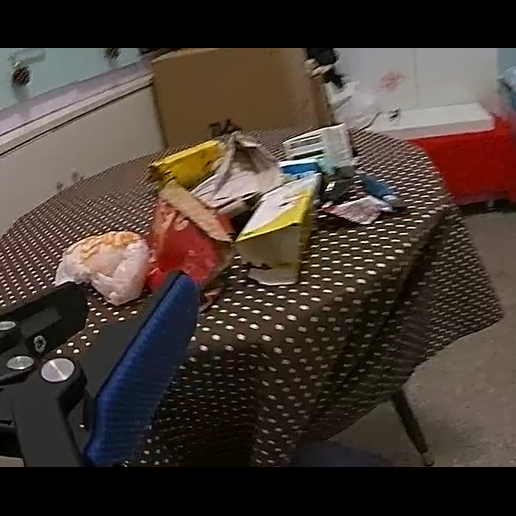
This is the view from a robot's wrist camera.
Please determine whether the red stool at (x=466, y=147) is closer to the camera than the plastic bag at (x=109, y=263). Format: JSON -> {"estimate": false}
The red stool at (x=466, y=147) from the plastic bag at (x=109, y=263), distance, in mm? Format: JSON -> {"estimate_mm": 1561}
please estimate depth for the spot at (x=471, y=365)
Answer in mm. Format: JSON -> {"estimate_mm": 1110}
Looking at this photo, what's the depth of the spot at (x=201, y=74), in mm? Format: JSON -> {"estimate_mm": 1358}
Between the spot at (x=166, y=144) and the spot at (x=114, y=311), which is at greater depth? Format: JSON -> {"estimate": "spot at (x=166, y=144)"}
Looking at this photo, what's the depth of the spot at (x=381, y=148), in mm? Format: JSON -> {"estimate_mm": 593}
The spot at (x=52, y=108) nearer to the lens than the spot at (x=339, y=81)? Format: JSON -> {"estimate": true}
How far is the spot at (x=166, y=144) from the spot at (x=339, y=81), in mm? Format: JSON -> {"estimate_mm": 758}
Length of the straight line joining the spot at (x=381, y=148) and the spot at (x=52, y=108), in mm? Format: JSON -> {"estimate_mm": 935}
